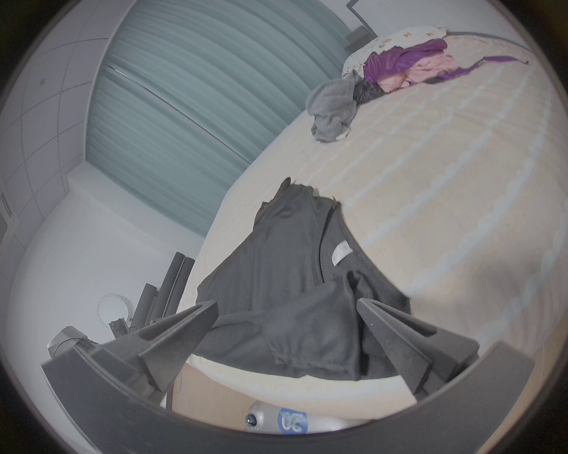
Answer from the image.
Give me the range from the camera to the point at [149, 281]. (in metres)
1.64 m
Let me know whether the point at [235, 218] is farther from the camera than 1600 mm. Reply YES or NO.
NO
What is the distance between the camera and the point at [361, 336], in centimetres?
12 cm
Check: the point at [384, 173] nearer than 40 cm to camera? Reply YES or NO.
YES
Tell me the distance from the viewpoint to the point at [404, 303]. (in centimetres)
11 cm
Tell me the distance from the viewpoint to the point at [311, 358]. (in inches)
5 in
